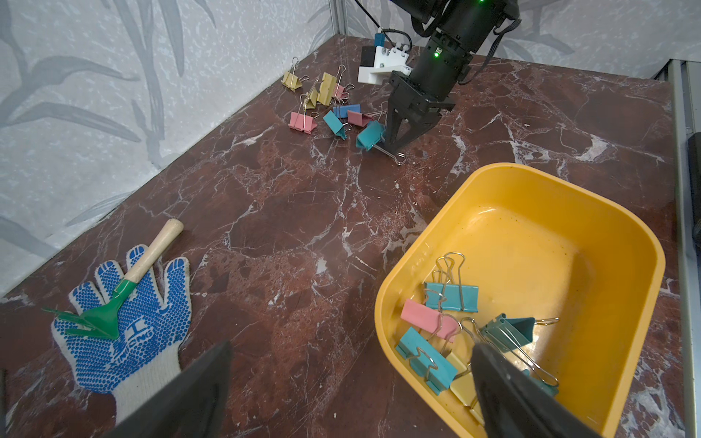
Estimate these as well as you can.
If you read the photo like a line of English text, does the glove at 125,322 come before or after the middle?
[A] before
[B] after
[A] before
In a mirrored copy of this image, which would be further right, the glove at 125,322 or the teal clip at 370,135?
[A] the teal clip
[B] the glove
[B] the glove
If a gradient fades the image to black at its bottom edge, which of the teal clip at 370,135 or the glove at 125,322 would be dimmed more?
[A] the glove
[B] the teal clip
[A] the glove
